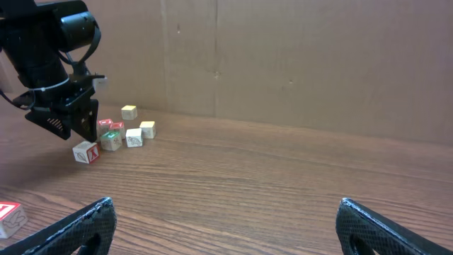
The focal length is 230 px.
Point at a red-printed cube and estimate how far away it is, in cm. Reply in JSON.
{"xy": [13, 217], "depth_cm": 28.9}
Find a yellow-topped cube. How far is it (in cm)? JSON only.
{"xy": [129, 109], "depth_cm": 60.0}
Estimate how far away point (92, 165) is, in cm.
43.0
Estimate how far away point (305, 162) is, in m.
0.459
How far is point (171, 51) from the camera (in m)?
0.608
